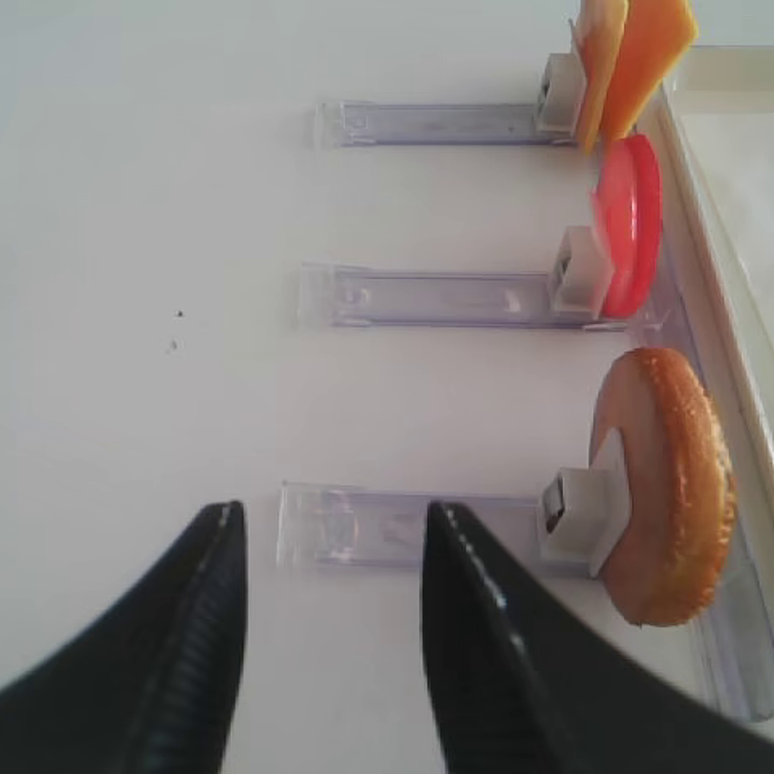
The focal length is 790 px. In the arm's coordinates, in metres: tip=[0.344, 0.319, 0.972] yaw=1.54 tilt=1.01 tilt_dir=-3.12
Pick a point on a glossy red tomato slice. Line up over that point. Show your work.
Glossy red tomato slice: pixel (631, 224)
Spot straight below the gripper: (371, 764)
Gap right in the image ≈ 0.120 m
Gap up in the image ≈ 0.194 m
Image right, in the arm's axes = (cos(yaw), sin(yaw)) = (cos(1.54), sin(1.54)) = (0.031, 1.000)
Image up, in the arm's axes = (-sin(yaw), cos(yaw)) = (-1.000, 0.031)
Move = gap right × image right + gap up × image up = 0.120 × (0.031, 1.000) + 0.194 × (-1.000, 0.031) = (-0.190, 0.126) m
Target = tip + move = (0.344, 0.319) + (-0.190, 0.126) = (0.154, 0.445) m
Length of the move = √((-0.190)² + 0.126²) = 0.228 m
Already lined up (within 0.02 m)? 0.228 ≥ 0.02, so no
